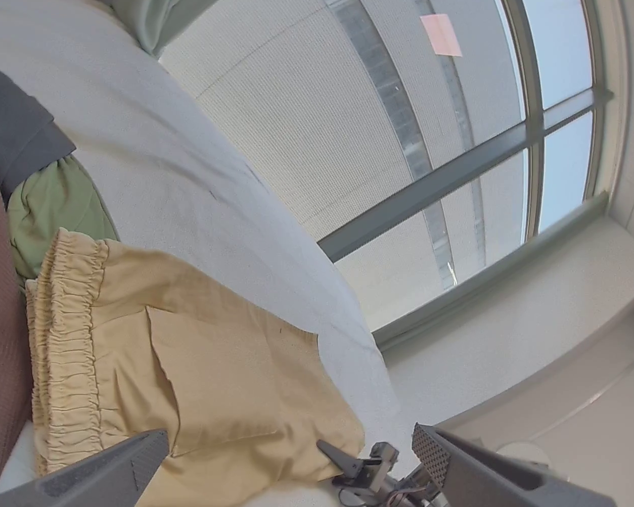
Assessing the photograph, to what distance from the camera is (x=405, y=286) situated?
1977 mm

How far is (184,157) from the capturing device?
1.529ft

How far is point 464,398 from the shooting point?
5.274ft

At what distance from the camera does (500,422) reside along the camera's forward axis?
5.901 ft

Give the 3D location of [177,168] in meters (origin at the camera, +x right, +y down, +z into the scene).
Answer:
(-0.235, -0.155, 0.414)

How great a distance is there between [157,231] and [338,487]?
0.422 metres

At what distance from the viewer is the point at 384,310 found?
83.03 inches

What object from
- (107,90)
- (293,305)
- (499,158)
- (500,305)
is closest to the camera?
(107,90)

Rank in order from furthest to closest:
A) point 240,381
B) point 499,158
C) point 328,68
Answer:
point 499,158, point 328,68, point 240,381

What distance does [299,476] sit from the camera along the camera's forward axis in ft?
0.716

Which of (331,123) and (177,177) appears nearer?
(177,177)

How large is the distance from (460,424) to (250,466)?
251.4 centimetres

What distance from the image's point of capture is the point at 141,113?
0.396 m

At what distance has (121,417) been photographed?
0.328 feet

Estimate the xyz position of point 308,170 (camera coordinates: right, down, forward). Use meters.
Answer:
(-0.036, -0.409, 1.289)

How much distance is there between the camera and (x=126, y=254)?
146mm

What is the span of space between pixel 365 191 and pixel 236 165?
2.704 ft

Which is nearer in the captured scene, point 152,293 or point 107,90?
point 152,293

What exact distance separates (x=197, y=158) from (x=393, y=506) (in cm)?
72.9

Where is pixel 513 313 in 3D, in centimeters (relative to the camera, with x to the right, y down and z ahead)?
(153.4, 39.3, 174.5)

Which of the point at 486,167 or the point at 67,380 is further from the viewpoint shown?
the point at 486,167

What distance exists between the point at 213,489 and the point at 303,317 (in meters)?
0.448

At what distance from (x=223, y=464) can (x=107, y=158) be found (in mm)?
353
